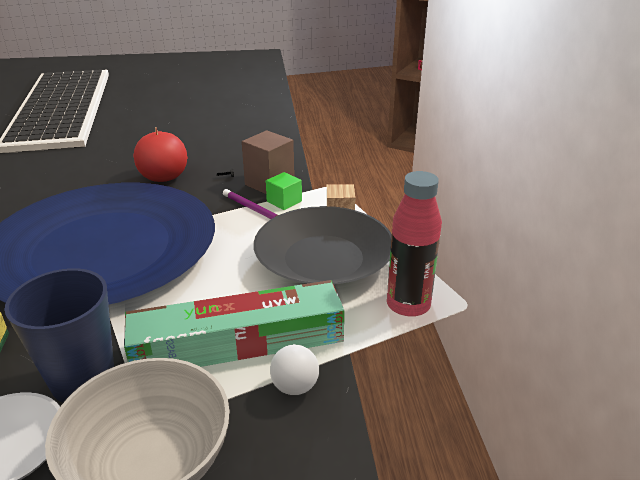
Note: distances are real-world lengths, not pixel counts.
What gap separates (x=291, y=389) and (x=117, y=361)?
6.74 inches

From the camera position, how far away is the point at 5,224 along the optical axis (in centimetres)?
70.5

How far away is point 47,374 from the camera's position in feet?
1.56

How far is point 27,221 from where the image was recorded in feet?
2.35

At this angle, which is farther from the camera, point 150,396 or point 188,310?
point 188,310

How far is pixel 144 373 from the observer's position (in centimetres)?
47.6

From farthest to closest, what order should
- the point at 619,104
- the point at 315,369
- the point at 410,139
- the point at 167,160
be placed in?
the point at 410,139, the point at 167,160, the point at 619,104, the point at 315,369

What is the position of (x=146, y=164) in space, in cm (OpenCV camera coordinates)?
(-23.2, -10.1, 79.2)

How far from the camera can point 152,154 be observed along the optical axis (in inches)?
30.99

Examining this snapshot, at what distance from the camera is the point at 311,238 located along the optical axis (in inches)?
27.59

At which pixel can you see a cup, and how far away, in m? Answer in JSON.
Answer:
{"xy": [69, 341], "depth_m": 0.452}

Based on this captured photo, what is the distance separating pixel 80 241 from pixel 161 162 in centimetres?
15.8

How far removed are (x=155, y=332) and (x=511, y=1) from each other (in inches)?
30.68

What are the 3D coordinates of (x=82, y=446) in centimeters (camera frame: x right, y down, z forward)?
(-17.7, 15.4, 44.0)

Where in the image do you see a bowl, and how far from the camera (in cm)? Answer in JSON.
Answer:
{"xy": [140, 424], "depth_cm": 47.2}

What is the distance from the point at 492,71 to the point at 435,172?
39.6 centimetres

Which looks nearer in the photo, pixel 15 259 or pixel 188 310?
pixel 188 310

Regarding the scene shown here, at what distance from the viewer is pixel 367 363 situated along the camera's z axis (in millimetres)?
1396

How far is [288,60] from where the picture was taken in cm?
313.7
